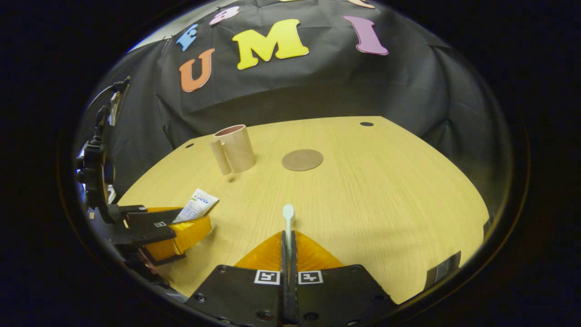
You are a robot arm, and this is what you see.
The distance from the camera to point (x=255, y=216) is 19.0 centimeters.
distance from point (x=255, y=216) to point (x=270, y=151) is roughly 22.2 centimeters
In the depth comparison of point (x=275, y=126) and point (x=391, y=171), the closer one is point (x=391, y=171).
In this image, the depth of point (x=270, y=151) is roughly 37.4 centimeters.
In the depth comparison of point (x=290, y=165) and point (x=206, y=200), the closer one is point (x=206, y=200).
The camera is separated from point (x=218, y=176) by 30.3 centimeters.
